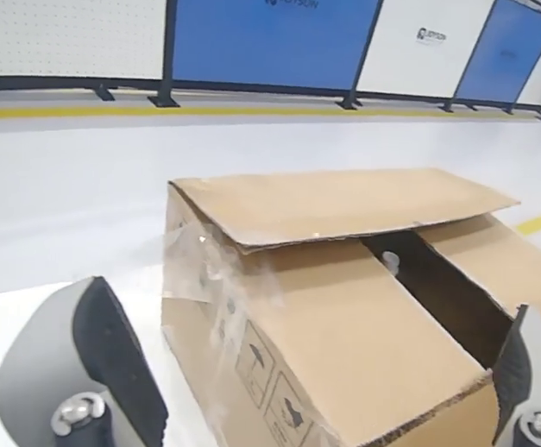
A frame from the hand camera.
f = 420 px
From where this photo was taken, how far away is point (283, 75)?
1) 284.3 centimetres
2) 496.6 centimetres
3) 162.8 centimetres
Answer:
1
Distance, point (283, 75) to point (151, 26)?
1) 130.9 centimetres
2) 189.2 centimetres
3) 90.5 centimetres
Answer:
3
What's the 3D distance point (457, 409) to point (137, 165)?
1) 186.8 centimetres
2) 282.6 centimetres
Answer:
1
Tell me the distance from the camera to point (151, 26).
1) 128.1 centimetres
2) 223.9 centimetres
3) 391.5 centimetres
4) 684.6 centimetres
Answer:
2
Check which of point (137, 165) and point (292, 362) is farther from the camera.
1) point (292, 362)
2) point (137, 165)
Answer:
2
